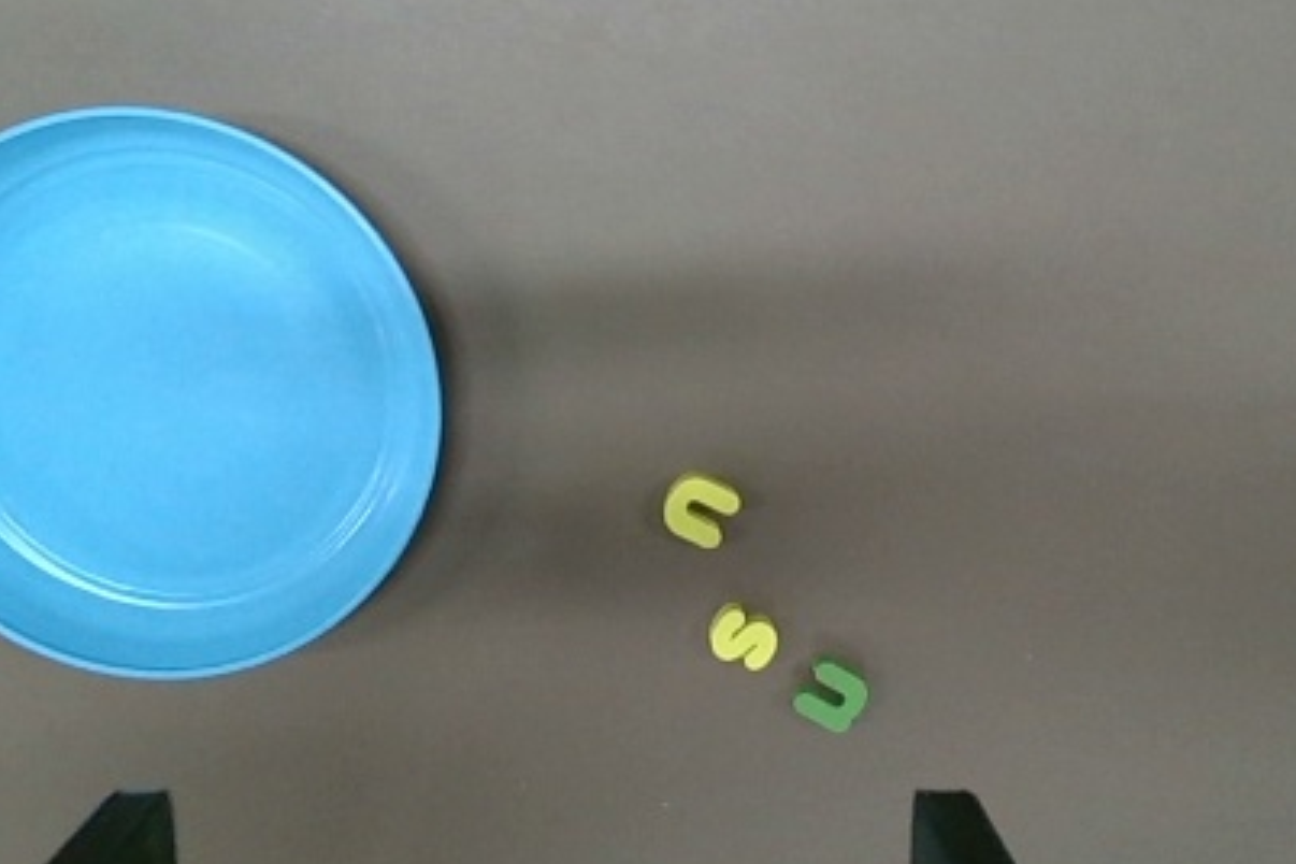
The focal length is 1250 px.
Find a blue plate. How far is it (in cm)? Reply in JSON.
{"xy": [140, 372], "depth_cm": 43.6}
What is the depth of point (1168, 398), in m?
0.453
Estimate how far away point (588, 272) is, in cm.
43.8
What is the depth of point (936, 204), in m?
0.436
